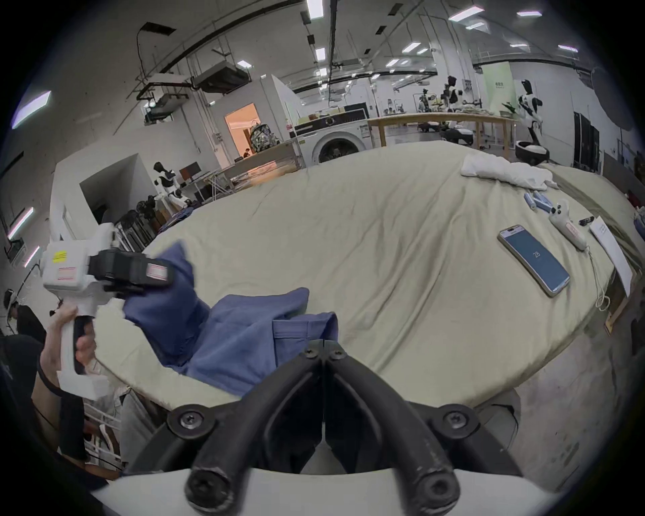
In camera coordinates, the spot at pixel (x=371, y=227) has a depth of 37.6 centimetres.
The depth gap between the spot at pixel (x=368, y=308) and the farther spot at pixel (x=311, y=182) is 47.7 centimetres.
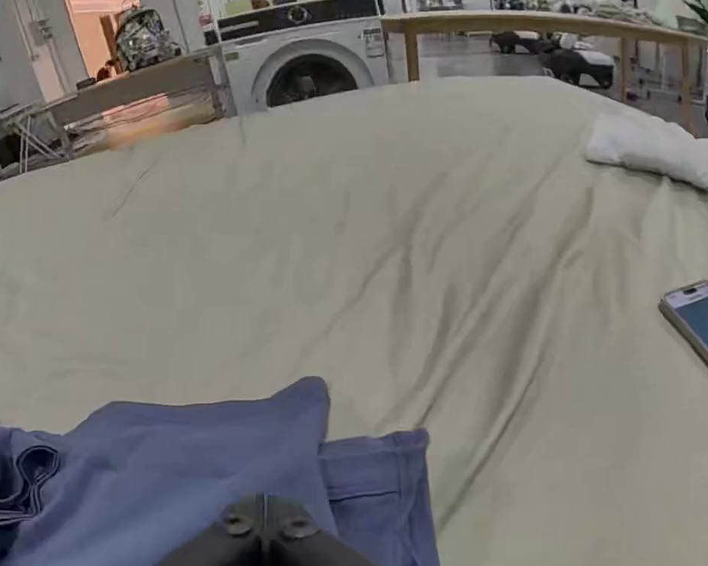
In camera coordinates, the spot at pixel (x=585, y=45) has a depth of 361.6 centimetres.
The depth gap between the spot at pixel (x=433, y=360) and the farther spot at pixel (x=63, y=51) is 457.9 centimetres.
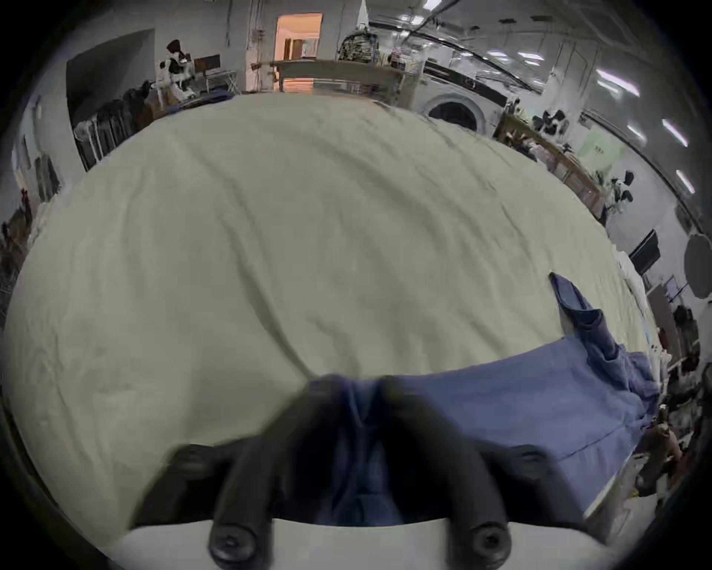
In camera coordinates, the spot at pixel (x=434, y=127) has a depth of 44.3 centimetres.
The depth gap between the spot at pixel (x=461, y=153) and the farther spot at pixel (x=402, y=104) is 63.8 centimetres.
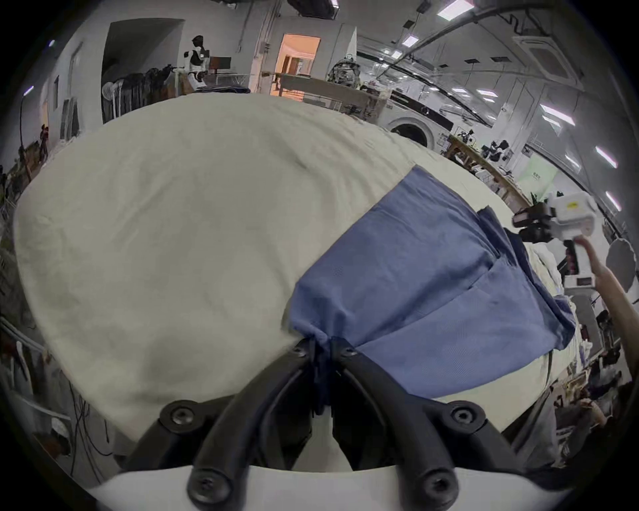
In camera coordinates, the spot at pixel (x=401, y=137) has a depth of 69.4 centimetres.
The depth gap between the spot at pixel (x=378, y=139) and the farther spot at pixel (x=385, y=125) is 73.4 centimetres.
